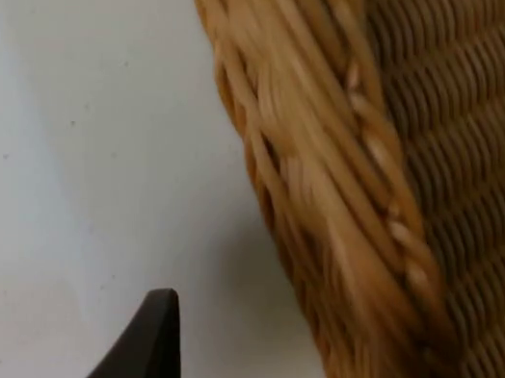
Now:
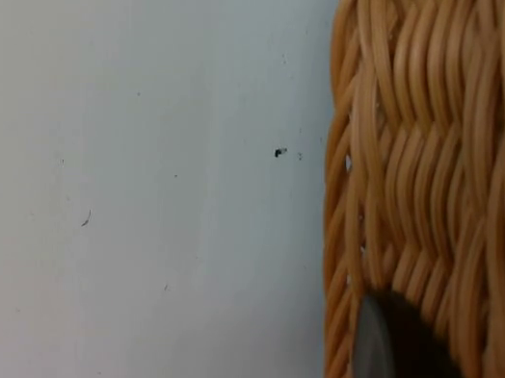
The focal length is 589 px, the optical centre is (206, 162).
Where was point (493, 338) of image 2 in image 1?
on the gripper
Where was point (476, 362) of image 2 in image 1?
on the gripper
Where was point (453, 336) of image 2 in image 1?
on the gripper
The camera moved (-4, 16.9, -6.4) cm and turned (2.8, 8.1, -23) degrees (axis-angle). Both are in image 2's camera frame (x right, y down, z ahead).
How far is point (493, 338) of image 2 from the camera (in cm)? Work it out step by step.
Same point in image 1: it moves with the camera, so can't triangulate
Depth ≈ 10.1 cm
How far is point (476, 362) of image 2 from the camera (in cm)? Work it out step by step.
Same point in image 1: it moves with the camera, so can't triangulate
Depth ≈ 10.7 cm
